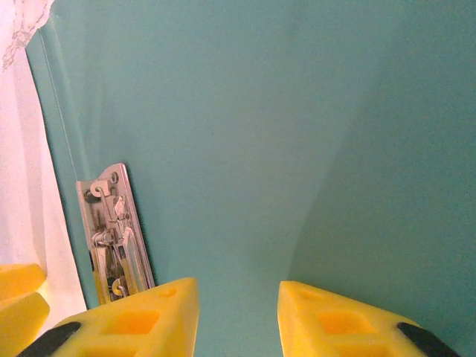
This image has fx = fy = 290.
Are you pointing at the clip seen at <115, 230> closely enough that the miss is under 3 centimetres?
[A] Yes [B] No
B
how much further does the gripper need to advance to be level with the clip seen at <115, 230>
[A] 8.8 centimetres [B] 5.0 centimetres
B
